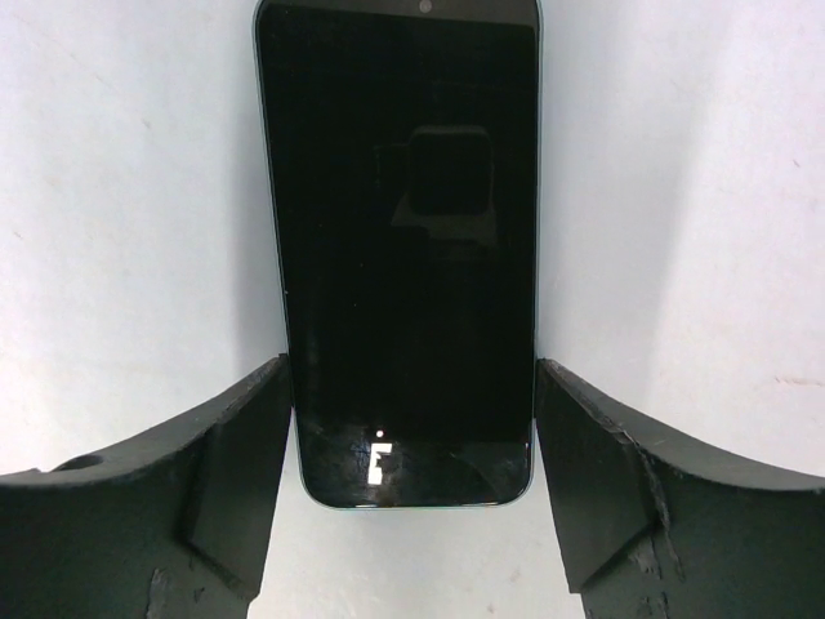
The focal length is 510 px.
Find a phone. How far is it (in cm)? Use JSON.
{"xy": [402, 102], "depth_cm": 12.6}
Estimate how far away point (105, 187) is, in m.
0.139
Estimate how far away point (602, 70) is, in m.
0.130
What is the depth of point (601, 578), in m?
0.095
